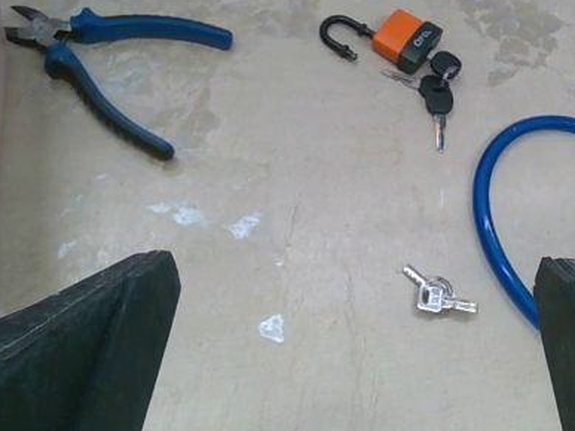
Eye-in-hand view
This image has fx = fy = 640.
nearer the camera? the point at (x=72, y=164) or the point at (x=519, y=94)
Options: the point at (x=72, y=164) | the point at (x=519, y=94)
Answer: the point at (x=72, y=164)
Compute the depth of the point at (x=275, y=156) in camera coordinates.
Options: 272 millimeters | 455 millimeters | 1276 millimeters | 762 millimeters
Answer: 455 millimeters
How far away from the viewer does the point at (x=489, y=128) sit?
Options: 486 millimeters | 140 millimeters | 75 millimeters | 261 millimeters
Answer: 486 millimeters
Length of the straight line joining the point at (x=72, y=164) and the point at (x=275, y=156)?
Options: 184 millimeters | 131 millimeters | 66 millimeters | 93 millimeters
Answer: 131 millimeters
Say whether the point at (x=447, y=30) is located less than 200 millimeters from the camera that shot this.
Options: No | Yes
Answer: No
